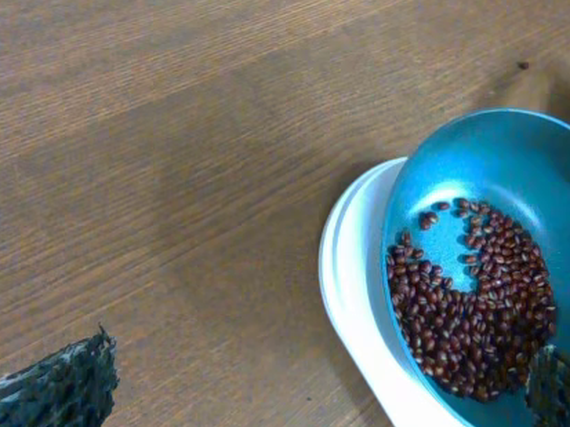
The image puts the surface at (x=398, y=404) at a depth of 26.1 centimeters.
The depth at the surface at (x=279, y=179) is 30.2 centimeters.
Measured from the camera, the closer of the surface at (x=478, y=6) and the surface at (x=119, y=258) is the surface at (x=119, y=258).
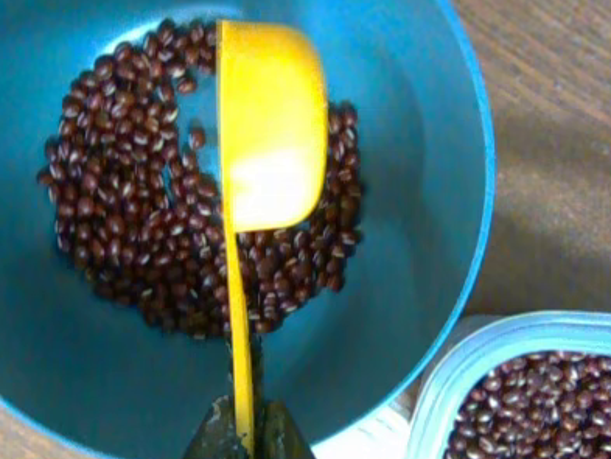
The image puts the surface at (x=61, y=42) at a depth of 17.3 centimeters.
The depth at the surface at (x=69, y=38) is 17.4 centimeters.
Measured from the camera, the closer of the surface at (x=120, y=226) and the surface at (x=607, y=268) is the surface at (x=120, y=226).
